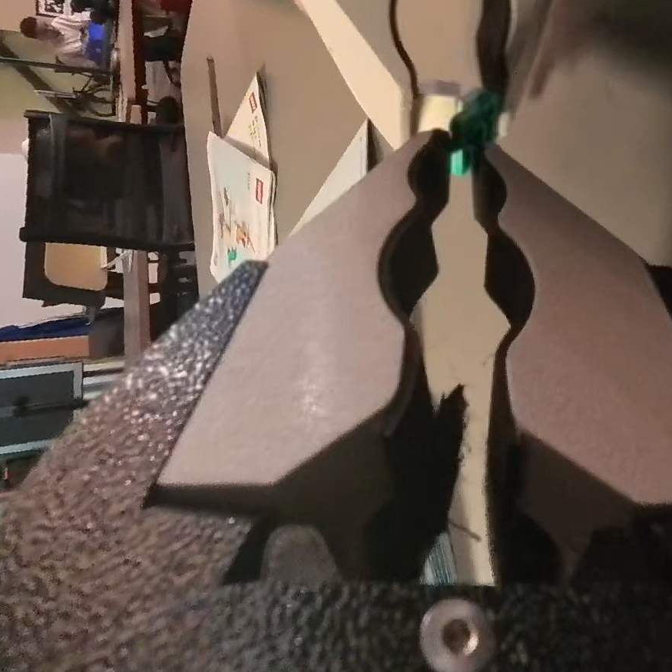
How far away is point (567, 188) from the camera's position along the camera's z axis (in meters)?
0.149

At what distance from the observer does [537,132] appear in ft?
0.512

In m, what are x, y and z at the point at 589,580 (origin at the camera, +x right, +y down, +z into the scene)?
(0.024, 0.021, 0.059)

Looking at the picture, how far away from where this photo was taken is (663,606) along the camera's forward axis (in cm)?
5.3

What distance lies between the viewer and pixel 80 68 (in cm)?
415.8

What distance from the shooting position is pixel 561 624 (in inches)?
2.12

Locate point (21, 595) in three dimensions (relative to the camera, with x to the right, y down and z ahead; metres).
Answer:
(-0.027, 0.021, 0.068)

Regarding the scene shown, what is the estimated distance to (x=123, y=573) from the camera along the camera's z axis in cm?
6.8

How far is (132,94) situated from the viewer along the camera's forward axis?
2.628 metres

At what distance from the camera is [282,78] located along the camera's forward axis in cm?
37.7

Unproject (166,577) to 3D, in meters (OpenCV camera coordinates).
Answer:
(-0.014, 0.020, 0.067)

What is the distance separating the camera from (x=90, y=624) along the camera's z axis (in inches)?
2.56
